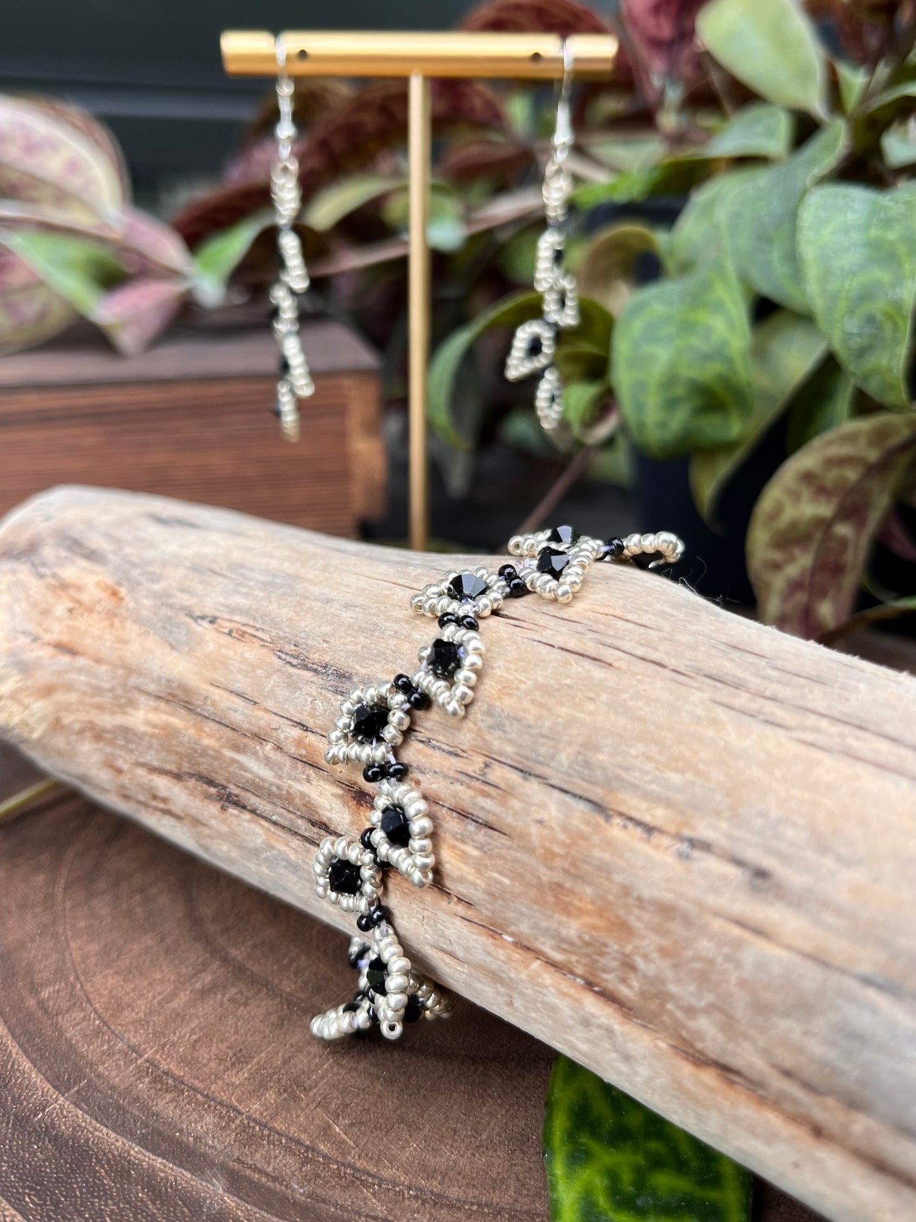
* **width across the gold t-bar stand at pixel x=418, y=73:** 6.5 cm
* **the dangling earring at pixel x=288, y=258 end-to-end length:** 7.4 cm
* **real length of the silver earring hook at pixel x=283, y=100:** 2.2 cm
